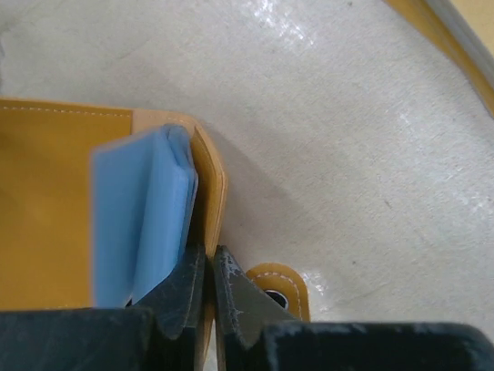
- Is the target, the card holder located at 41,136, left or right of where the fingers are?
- Going by the photo, left.
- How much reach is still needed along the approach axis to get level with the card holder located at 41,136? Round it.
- 4 centimetres ahead.
